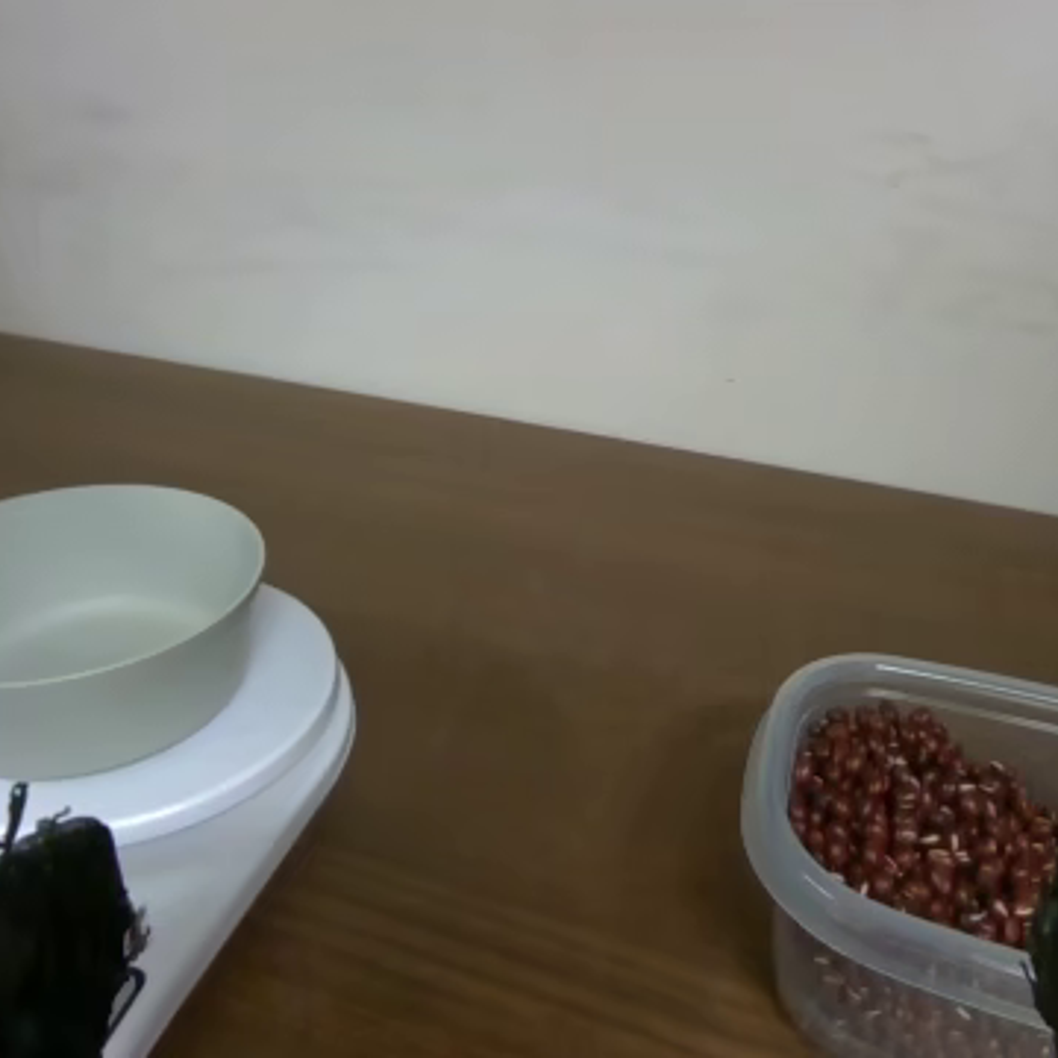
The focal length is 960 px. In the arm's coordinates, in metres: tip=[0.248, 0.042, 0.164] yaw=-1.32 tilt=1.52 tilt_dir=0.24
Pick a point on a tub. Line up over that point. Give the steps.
Tub: at (1047, 700)
Where the gripper would land: below the image
Error right in the image ≈ 0.148 m
Error up in the image ≈ 0.173 m
Image right, in the arm's axes = (cos(yaw), sin(yaw)) = (cos(-1.32), sin(-1.32)) = (0.248, -0.969)
Image up, in the arm's axes = (-sin(yaw), cos(yaw)) = (0.969, 0.248)
Move = error right × image right + error up × image up = 0.148 × (0.248, -0.969) + 0.173 × (0.969, 0.248) = (0.204, -0.101) m
Target = tip + move = (0.248, 0.042) + (0.204, -0.101) = (0.452, -0.059) m
Length of the move = √(0.204² + (-0.101)²) = 0.228 m
Lined up to begin with (within 0.02 m)? 0.228 ≥ 0.02, so no
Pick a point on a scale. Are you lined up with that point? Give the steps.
Scale: at (218, 809)
Where the gripper would land: below the image
Error right in the image ≈ -0.107 m
Error up in the image ≈ 0.149 m
Image right, in the arm's axes = (cos(yaw), sin(yaw)) = (cos(-1.32), sin(-1.32)) = (0.248, -0.969)
Image up, in the arm's axes = (-sin(yaw), cos(yaw)) = (0.969, 0.248)
Move = error right × image right + error up × image up = -0.107 × (0.248, -0.969) + 0.149 × (0.969, 0.248) = (0.118, 0.141) m
Target = tip + move = (0.248, 0.042) + (0.118, 0.141) = (0.366, 0.183) m
Length of the move = √(0.118² + 0.141²) = 0.184 m
Lined up (within 0.02 m)? 0.184 ≥ 0.02, so no
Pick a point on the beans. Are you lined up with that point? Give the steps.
Beans: at (956, 824)
Where the gripper would land: below the image
Error right in the image ≈ 0.109 m
Error up in the image ≈ 0.132 m
Image right, in the arm's axes = (cos(yaw), sin(yaw)) = (cos(-1.32), sin(-1.32)) = (0.248, -0.969)
Image up, in the arm's axes = (-sin(yaw), cos(yaw)) = (0.969, 0.248)
Move = error right × image right + error up × image up = 0.109 × (0.248, -0.969) + 0.132 × (0.969, 0.248) = (0.155, -0.073) m
Target = tip + move = (0.248, 0.042) + (0.155, -0.073) = (0.403, -0.031) m
Length of the move = √(0.155² + (-0.073)²) = 0.171 m
Lined up (within 0.02 m)? 0.171 ≥ 0.02, so no
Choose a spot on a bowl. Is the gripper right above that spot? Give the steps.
Bowl: at (45, 624)
Where the gripper would land: below the image
Error right in the image ≈ -0.195 m
Error up in the image ≈ 0.222 m
Image right, in the arm's axes = (cos(yaw), sin(yaw)) = (cos(-1.32), sin(-1.32)) = (0.248, -0.969)
Image up, in the arm's axes = (-sin(yaw), cos(yaw)) = (0.969, 0.248)
Move = error right × image right + error up × image up = -0.195 × (0.248, -0.969) + 0.222 × (0.969, 0.248) = (0.167, 0.244) m
Target = tip + move = (0.248, 0.042) + (0.167, 0.244) = (0.415, 0.286) m
Length of the move = √(0.167² + 0.244²) = 0.296 m
Lined up (within 0.02 m)? 0.296 ≥ 0.02, so no
